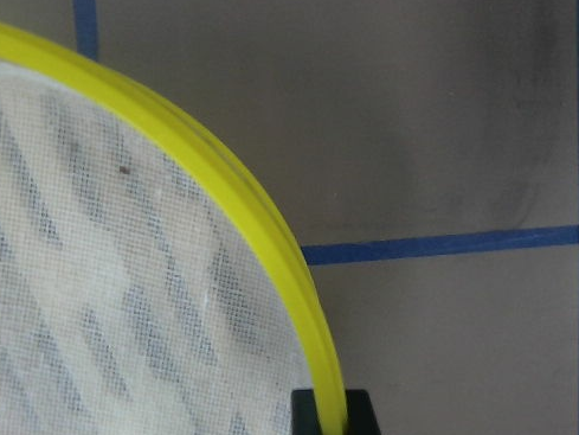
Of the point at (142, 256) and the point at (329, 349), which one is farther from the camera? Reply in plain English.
Checking the point at (329, 349) against the point at (142, 256), the farther from the camera turns out to be the point at (142, 256).

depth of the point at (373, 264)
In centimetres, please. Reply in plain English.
Relative to the camera, the point at (373, 264) sits at a depth of 27.6 cm.

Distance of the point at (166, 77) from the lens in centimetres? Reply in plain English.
The distance from the camera to the point at (166, 77) is 25.8 cm.

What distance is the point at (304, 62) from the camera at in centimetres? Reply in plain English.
From the lens, the point at (304, 62) is about 26.2 cm away.

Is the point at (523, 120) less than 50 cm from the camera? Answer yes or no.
yes

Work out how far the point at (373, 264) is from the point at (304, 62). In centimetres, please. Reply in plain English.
In the real scene, the point at (373, 264) and the point at (304, 62) are separated by 10.4 cm, point to point.

